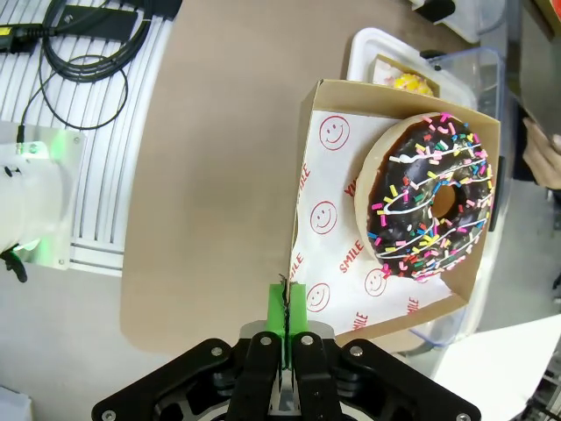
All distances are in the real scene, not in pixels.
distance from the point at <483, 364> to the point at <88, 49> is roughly 1259 mm
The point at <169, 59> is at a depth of 357 mm.
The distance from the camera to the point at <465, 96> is 511 mm.
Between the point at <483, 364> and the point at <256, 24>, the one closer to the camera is the point at <256, 24>.
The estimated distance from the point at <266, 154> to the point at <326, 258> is 271 mm.
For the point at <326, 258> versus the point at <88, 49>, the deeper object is the point at <88, 49>.
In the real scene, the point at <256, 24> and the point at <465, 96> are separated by 413 mm, point to point.
